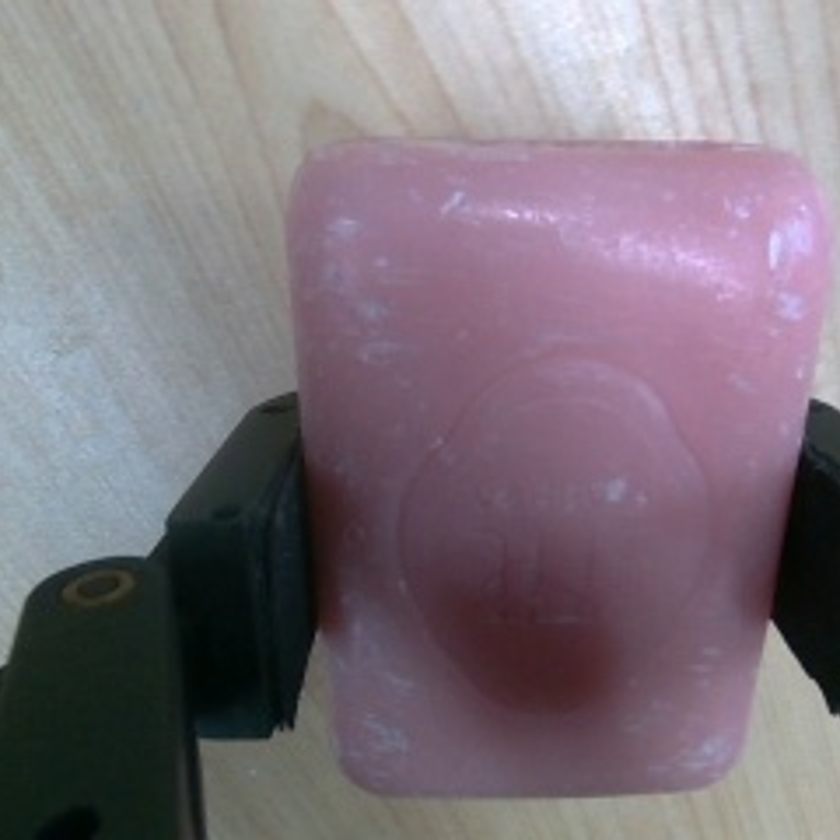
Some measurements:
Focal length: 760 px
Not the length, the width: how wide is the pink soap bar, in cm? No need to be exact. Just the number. 5
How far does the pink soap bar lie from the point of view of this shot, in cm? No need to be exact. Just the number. 6
